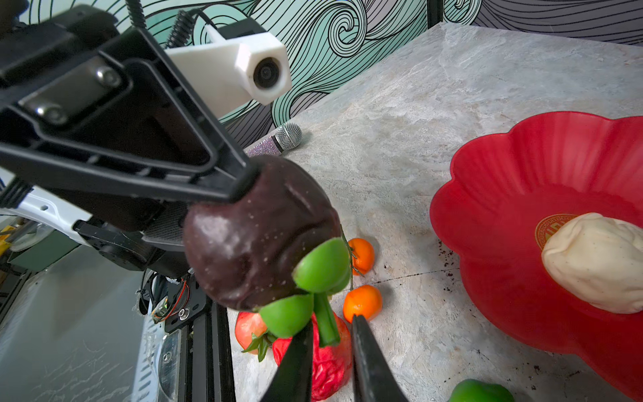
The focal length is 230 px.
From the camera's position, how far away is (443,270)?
0.251 m

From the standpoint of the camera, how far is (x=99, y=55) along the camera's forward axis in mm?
81

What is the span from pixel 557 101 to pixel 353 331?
0.442 m

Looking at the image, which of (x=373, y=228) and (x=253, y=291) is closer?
(x=253, y=291)

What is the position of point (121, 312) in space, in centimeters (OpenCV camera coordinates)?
(-35.9, 18.4, 38.6)

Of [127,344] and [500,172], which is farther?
[127,344]

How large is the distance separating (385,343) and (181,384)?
255mm

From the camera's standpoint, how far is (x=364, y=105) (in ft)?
1.639

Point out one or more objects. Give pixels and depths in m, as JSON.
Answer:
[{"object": "mangosteen", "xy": [257, 236], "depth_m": 0.072}]

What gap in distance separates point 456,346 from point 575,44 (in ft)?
1.675

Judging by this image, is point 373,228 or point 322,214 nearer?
point 322,214

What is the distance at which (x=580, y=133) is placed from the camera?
9.67 inches

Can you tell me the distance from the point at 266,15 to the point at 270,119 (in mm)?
216

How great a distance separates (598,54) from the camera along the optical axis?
35.3cm

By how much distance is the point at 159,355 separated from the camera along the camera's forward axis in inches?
12.18

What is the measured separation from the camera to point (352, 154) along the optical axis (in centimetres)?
42.0

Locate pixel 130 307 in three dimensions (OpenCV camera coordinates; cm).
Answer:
(-34.4, 17.5, 38.6)

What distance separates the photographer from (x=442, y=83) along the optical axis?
45.0 centimetres
